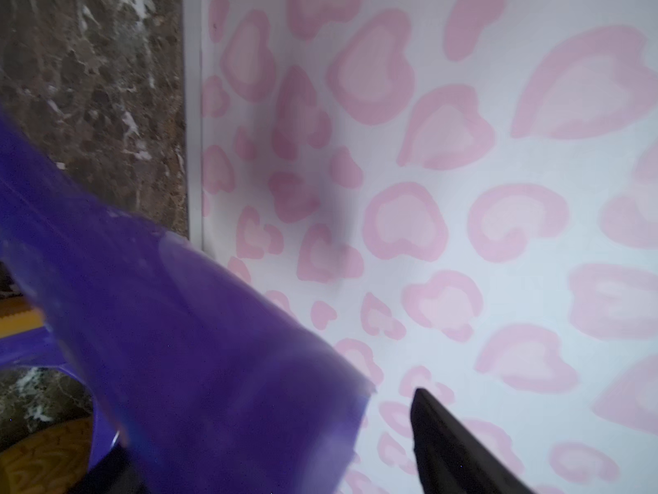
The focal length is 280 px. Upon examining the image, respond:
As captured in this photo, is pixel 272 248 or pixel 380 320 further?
pixel 272 248

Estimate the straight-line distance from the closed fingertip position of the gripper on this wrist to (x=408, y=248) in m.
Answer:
0.188

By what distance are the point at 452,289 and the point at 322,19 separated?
0.240 m

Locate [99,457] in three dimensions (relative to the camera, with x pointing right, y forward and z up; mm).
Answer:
(-194, 210, -166)

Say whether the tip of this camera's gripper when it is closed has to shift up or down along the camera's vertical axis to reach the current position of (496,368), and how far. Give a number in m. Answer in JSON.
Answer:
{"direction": "down", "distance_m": 0.047}

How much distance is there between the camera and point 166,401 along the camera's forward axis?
0.072 m

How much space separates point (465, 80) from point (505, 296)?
15.5 centimetres

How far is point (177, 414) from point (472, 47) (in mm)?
252

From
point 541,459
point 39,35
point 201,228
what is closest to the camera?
point 39,35

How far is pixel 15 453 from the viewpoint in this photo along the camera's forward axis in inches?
8.31

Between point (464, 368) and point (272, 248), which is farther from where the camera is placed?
point (272, 248)

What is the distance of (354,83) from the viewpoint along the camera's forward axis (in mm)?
235

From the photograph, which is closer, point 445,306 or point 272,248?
point 445,306

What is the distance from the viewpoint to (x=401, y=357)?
0.965ft

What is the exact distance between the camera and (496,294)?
23.9 cm

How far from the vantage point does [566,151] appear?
0.642ft

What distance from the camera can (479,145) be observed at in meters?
0.214

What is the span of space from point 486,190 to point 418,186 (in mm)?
47

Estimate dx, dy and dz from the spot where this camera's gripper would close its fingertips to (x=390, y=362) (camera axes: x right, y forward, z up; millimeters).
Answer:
(74, 207, -64)

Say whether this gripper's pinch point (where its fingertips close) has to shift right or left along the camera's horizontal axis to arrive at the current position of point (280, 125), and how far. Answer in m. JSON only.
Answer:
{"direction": "left", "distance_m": 0.039}

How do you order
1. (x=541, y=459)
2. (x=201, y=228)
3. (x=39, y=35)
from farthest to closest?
(x=201, y=228) → (x=541, y=459) → (x=39, y=35)

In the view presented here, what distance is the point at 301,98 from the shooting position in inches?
10.20

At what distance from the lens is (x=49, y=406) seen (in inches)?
9.46

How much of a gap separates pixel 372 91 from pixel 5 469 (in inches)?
16.68

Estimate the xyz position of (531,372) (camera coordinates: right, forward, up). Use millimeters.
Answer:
(162, 245, -95)

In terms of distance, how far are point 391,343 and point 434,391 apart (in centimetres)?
5.8

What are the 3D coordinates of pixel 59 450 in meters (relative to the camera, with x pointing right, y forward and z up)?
(-0.249, 0.225, -0.176)
